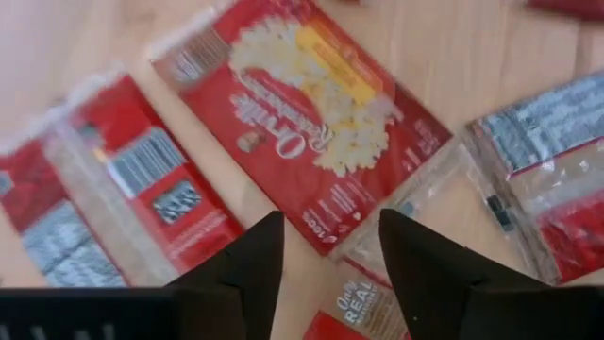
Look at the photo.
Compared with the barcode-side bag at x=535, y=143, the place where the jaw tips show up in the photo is lower.
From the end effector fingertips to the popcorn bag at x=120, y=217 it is 13 cm.
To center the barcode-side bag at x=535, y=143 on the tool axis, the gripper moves 13 cm right and 1 cm up.
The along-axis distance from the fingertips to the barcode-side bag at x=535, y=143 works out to 8 cm.
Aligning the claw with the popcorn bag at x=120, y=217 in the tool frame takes 11 cm left and 3 cm down.
